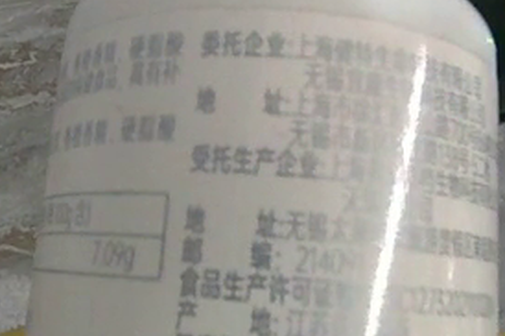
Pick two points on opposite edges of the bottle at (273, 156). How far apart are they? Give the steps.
True size ≈ 4.1 cm
Opposite edges: (50, 156), (496, 156)
Apparent size = 496 - 50 = 446 px
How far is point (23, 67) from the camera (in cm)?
39.7
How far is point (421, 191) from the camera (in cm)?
5.8
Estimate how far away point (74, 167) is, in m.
0.061
